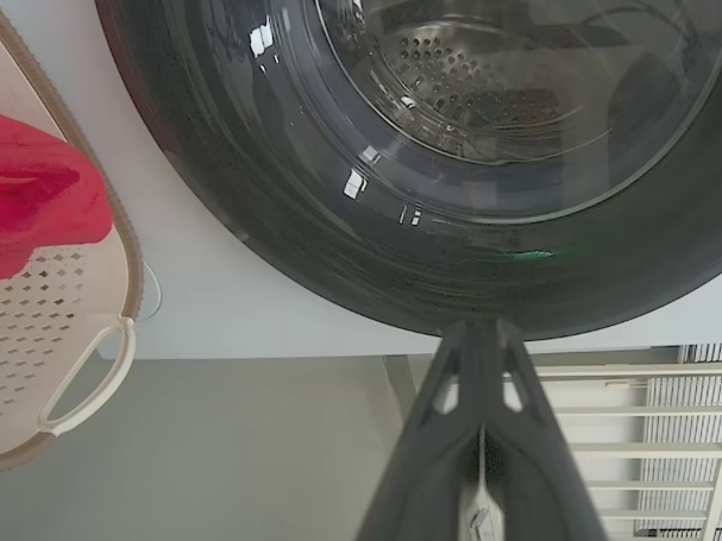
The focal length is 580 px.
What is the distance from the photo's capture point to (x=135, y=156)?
537 millimetres

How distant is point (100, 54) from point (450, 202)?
307 mm

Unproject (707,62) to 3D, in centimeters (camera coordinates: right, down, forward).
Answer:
(25.5, -15.6, 38.5)

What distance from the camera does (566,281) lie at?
1.599ft

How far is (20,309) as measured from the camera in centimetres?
58.4

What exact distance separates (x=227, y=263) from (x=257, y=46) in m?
0.195

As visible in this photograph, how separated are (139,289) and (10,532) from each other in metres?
0.276

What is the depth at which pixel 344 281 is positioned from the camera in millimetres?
504

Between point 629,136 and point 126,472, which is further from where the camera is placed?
point 126,472

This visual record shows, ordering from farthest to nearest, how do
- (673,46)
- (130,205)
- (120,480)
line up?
(120,480), (130,205), (673,46)

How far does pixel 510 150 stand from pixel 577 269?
12.1 cm

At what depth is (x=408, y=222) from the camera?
0.521 m

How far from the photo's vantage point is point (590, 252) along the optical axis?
0.476m

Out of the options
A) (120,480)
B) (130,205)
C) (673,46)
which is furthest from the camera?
(120,480)

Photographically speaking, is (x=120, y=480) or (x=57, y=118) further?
(x=120, y=480)

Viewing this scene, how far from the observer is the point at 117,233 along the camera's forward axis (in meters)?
0.564

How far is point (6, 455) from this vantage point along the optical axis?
0.453 meters

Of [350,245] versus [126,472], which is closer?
[350,245]

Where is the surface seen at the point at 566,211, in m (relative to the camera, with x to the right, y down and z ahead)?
(0.182, -0.053, 0.487)

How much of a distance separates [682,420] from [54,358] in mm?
1770

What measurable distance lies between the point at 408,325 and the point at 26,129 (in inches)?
12.71

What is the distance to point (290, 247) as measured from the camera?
496mm

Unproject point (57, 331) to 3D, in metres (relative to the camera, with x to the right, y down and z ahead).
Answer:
(-0.265, 0.054, 0.570)
